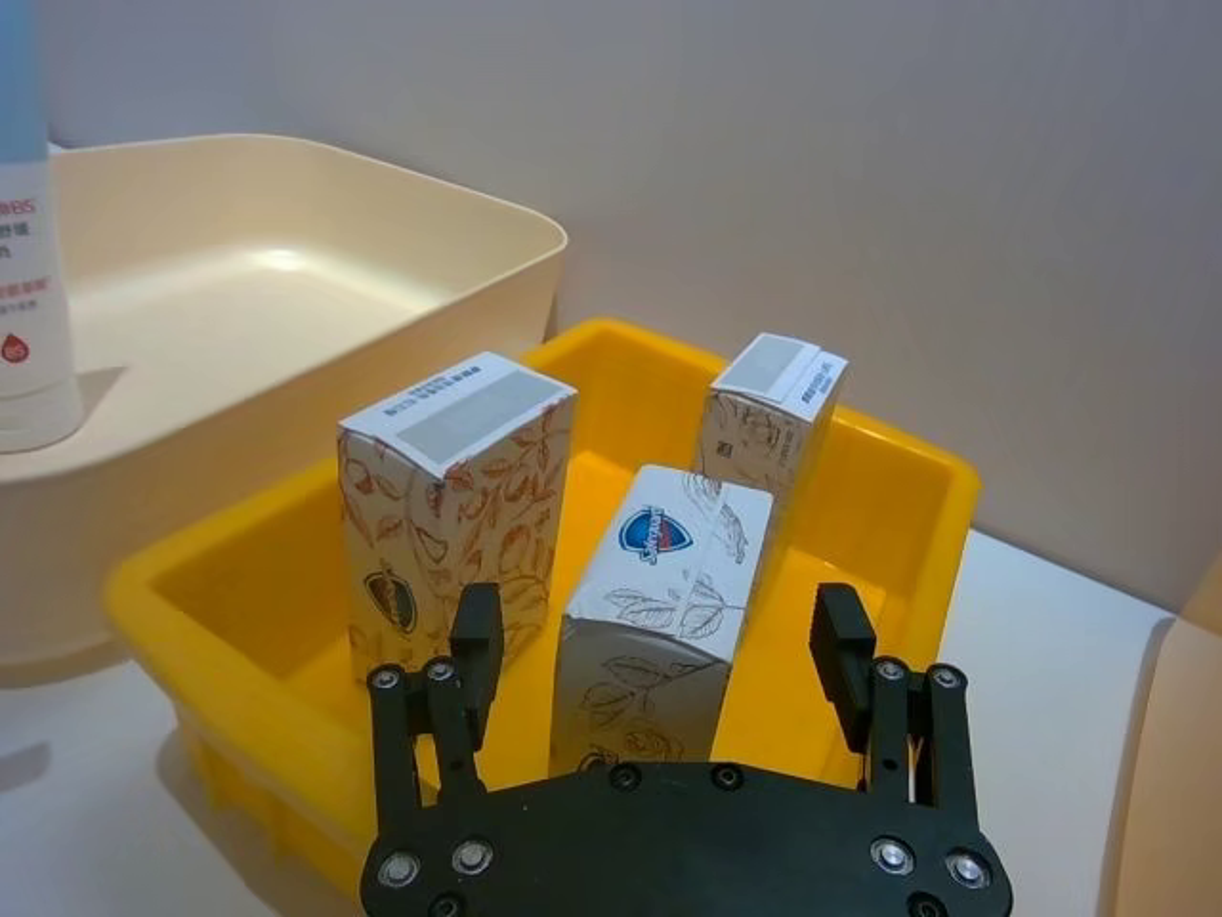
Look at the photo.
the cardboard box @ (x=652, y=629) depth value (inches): 5.7
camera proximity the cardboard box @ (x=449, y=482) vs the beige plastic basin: cardboard box
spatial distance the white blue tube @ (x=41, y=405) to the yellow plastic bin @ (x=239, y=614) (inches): 7.0
